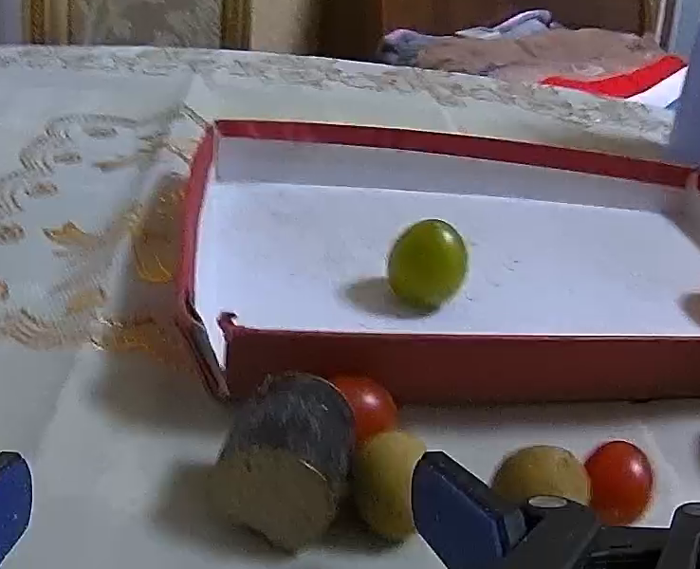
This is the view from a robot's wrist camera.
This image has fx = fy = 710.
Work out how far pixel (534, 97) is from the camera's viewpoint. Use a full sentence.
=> Looking through the camera, pixel (534, 97) is about 689 mm away.
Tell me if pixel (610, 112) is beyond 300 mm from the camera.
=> yep
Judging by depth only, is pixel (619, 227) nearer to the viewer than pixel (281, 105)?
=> yep
